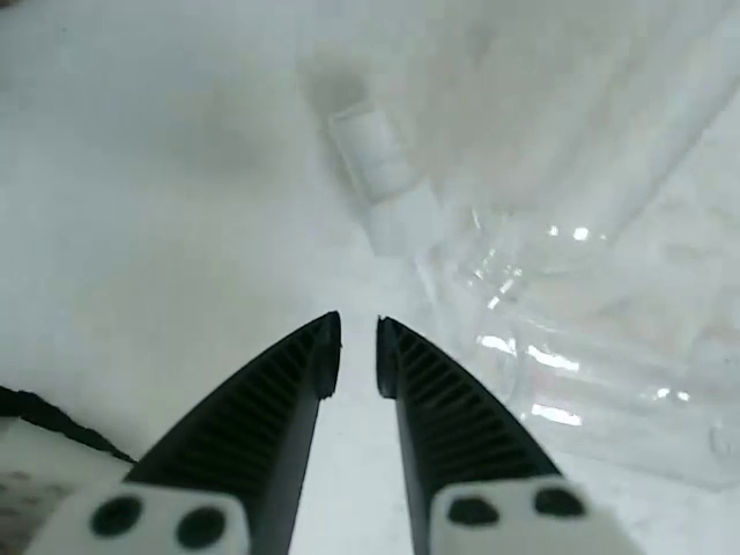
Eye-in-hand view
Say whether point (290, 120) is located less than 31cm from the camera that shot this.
yes

